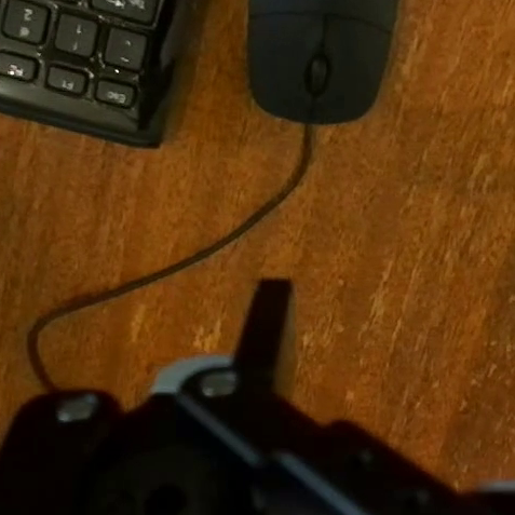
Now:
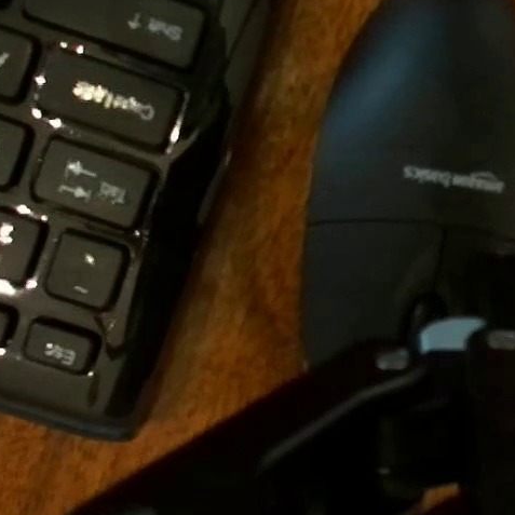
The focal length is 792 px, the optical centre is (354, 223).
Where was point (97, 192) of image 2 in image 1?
[128, 3]
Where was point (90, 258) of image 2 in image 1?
[128, 42]
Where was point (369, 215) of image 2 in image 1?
[284, 10]
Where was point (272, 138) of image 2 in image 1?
out of view
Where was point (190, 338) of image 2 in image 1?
[183, 91]
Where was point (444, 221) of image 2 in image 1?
[325, 12]
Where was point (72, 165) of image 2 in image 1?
out of view
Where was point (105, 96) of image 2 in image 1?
out of view
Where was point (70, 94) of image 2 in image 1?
out of view
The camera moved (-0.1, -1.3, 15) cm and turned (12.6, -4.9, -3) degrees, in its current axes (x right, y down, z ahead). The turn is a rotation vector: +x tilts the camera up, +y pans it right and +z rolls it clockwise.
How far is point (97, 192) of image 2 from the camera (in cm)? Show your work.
Same point in image 1: (128, 3)
Lens distortion: small
Corrected for the turn = (128, 3) rotated by (-12.6, 4.9, 3) degrees = (213, 176)
Disparity in x = 213 - 97 = 116 px
Pixels from centre = 213 - 354 = -141 px
Depth = (focal length * move right - pixels from centre * move ahead) / disparity = (792 * (-0.1) - (-141) * 15) / 116 = (-79.2 - (-2115)) / 116 = 2035.8 / 116 = 17.6 cm
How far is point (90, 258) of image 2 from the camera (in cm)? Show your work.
Same point in image 1: (128, 42)
Lens distortion: small
Corrected for the turn = (128, 42) rotated by (-12.6, 4.9, 3) degrees = (210, 212)
Disparity in x = 210 - 90 = 120 px
Pixels from centre = 210 - 354 = -144 px
Depth = (focal length * move right - pixels from centre * move ahead) / disparity = (792 * (-0.1) - (-144) * 15) / 120 = (-79.2 - (-2160)) / 120 = 2080.8 / 120 = 17.3 cm
